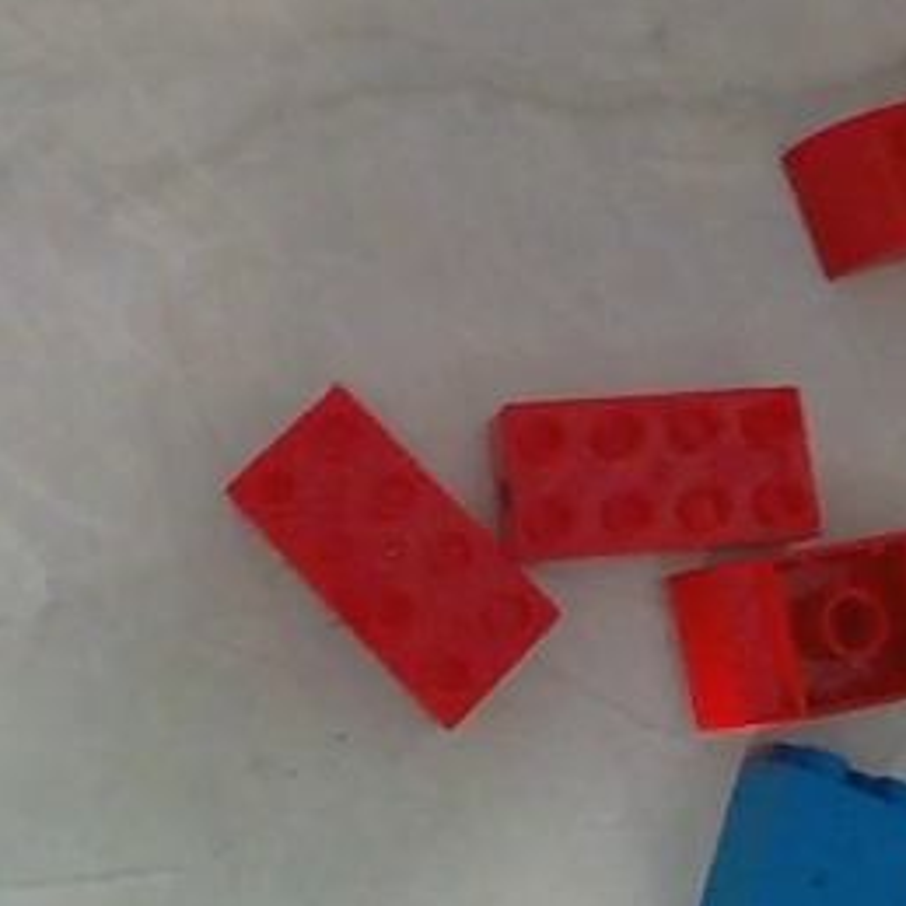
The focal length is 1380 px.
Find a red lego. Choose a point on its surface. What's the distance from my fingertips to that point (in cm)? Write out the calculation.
Where the fingertips would meet: at (484, 772), depth ≈ 9.3 cm
Red lego: at (341, 501), depth ≈ 26.7 cm
Ahead = object depth - fingertip depth = 26.7 - 9.3 = 17.4 cm
Right of the fingertips ≈ -2.6 cm
Down from the fingertips ≈ 1.3 cm
Straight-line distance = √(ahead² + right² + down²) = √(17.4² + (-2.6)² + 1.3²) = 17.6 cm
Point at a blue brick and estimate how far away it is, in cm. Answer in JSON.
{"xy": [830, 851], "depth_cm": 24.9}
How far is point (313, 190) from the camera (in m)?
0.306
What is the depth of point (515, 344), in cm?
30.1
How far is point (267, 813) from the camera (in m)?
0.268
